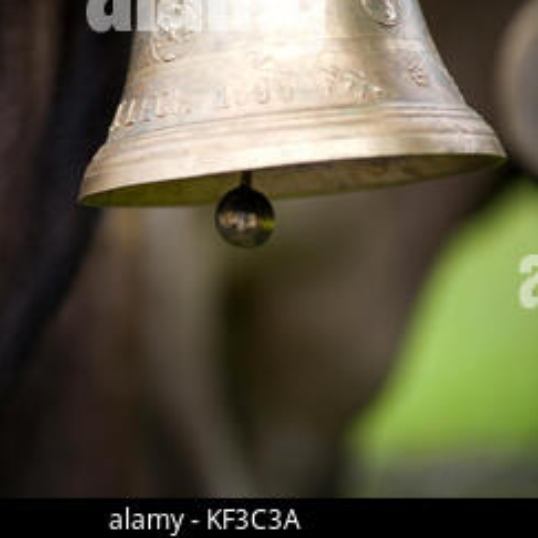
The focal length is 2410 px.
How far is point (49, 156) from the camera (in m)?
1.331
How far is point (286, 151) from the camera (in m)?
0.994
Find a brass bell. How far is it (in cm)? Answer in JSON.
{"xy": [282, 49], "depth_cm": 103.2}
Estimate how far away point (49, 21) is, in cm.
130.5
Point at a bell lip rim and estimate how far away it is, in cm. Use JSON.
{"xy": [306, 153], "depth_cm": 99.2}
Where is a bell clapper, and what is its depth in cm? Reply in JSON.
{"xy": [244, 215], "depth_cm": 107.1}
